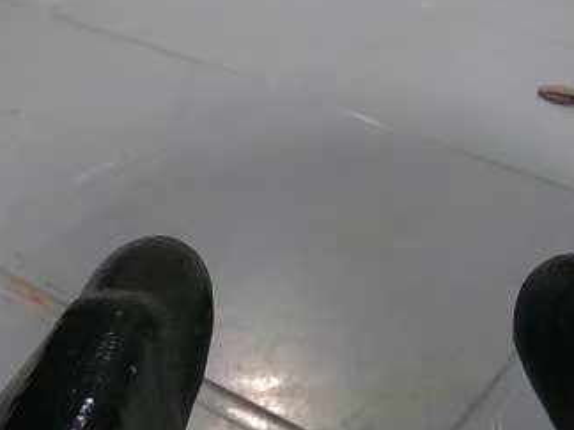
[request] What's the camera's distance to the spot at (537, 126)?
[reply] 221mm.
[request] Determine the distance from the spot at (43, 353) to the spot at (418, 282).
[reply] 103mm.
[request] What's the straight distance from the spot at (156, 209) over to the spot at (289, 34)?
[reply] 121mm.
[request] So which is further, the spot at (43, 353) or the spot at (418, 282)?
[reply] The spot at (418, 282).
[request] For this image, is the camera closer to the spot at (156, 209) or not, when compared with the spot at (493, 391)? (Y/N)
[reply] N.
